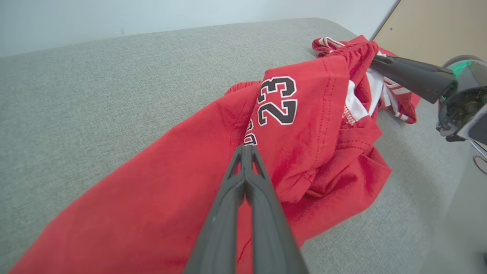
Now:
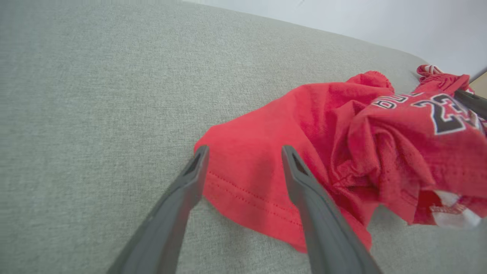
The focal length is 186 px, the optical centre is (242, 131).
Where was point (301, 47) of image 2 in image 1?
[146, 79]
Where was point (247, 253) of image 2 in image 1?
out of view
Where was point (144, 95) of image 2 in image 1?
out of view
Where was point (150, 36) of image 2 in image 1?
out of view
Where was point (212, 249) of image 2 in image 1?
out of view
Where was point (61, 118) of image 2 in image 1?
out of view
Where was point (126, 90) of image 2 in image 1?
out of view
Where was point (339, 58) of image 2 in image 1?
[206, 73]
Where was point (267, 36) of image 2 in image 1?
[90, 83]
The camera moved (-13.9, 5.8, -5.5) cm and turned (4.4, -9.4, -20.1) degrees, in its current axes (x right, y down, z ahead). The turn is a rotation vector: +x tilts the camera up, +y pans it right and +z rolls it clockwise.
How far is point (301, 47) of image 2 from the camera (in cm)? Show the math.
In image 1: (146, 79)
Lens distortion: small
Corrected for the turn = (146, 79) rotated by (-4.4, 9.4, 20.1) degrees = (202, 74)
Shift in x = 202 - 301 = -99 px
Pixels from centre = 202 - 242 = -40 px
Depth = (focal length × move right - pixels from centre × move ahead) / shift = (186 × (-13.9) - (-40) × (-5.5)) / (-99) = (-2585.4 - 220) / (-99) = -2805.4 / (-99) = 28.3 cm
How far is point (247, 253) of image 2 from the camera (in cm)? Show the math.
In image 1: out of view, so can't triangulate
Depth by eye ≈ 11.7 cm
